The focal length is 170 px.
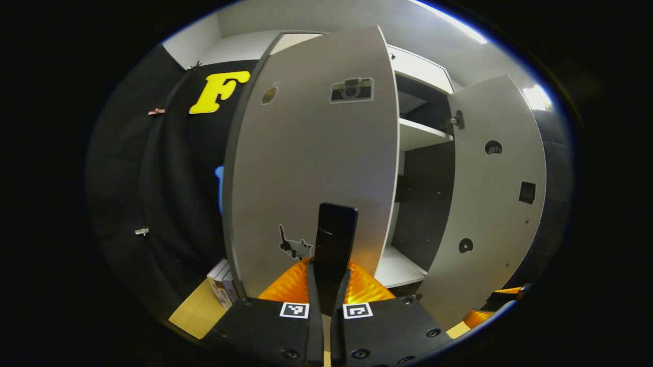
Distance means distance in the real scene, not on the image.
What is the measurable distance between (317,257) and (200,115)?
0.825 meters

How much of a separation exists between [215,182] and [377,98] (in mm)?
680

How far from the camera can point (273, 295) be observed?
7.3cm

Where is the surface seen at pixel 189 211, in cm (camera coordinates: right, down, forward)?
(-62.0, 13.5, 55.1)

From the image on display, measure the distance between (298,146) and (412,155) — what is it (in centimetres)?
49.0

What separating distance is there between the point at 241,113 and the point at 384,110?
0.224 m

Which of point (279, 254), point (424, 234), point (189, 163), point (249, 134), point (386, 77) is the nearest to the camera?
point (386, 77)

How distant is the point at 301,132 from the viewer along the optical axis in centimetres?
16.9

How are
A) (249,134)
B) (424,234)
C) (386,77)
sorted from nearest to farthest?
(386,77)
(249,134)
(424,234)

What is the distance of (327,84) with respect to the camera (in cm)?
15.4

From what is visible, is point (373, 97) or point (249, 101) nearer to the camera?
point (373, 97)

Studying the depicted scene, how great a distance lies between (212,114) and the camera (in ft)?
1.773

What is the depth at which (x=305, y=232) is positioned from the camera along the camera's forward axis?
0.547ft

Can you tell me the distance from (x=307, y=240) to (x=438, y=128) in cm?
47.1

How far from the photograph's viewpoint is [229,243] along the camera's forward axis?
0.236 meters

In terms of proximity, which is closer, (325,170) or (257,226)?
(325,170)

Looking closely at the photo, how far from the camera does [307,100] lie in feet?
0.544

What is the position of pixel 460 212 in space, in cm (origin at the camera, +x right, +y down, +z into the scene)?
(31.5, 7.1, 27.5)

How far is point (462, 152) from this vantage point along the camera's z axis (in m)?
0.277

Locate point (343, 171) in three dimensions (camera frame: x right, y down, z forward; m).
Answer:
(0.018, -0.015, 0.149)

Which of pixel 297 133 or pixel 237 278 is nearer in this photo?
pixel 297 133

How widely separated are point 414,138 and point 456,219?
264 mm

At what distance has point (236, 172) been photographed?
225 mm
